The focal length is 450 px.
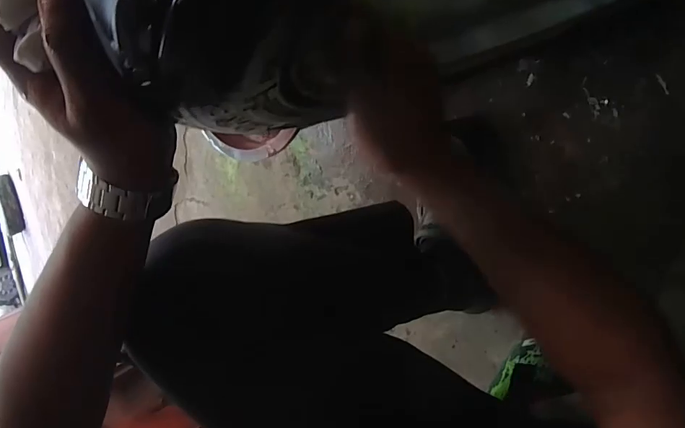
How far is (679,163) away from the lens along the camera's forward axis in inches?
17.47

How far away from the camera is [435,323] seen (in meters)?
0.779

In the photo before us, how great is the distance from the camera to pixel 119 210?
218mm

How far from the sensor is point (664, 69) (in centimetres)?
42.5

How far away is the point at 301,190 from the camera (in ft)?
2.857

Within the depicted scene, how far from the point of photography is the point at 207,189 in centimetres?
107.4

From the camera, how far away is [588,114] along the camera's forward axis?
50.9cm

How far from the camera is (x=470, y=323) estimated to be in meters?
0.739
